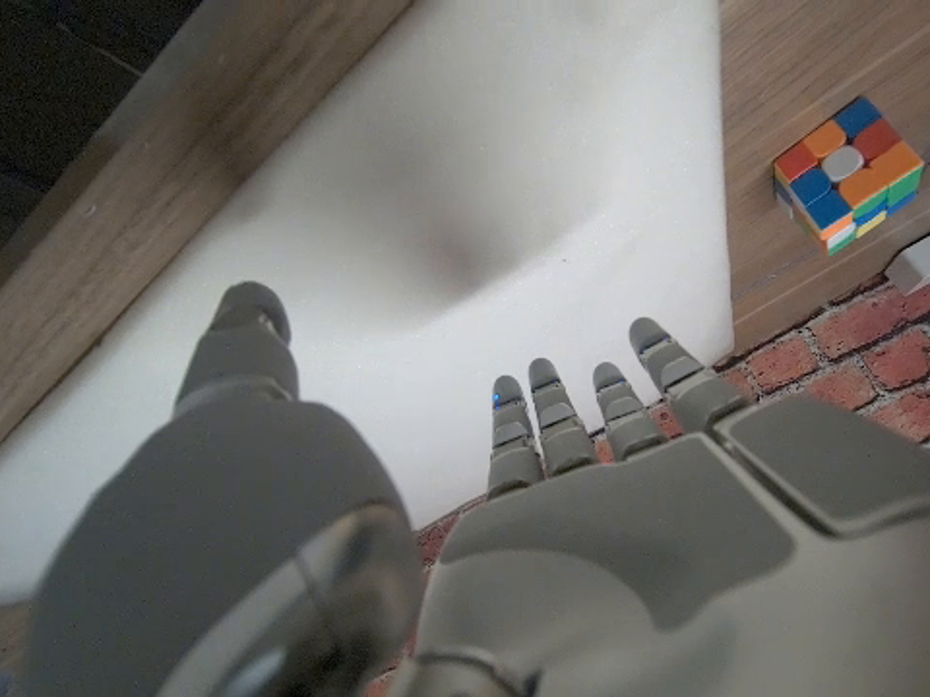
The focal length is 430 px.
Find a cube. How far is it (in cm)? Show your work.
Position in the image: (849, 173)
Edges: (814, 132), (882, 221)
Apparent size = √((882 − 814)² + (221 − 132)²) = 112 px
Real size ≈ 6.9 cm
Distance from the camera = focal length × real size / apparent size = 430 × 6.9 / 112 = 26.5 cm
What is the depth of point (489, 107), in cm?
16.2
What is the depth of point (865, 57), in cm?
23.5
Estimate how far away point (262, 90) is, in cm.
13.7
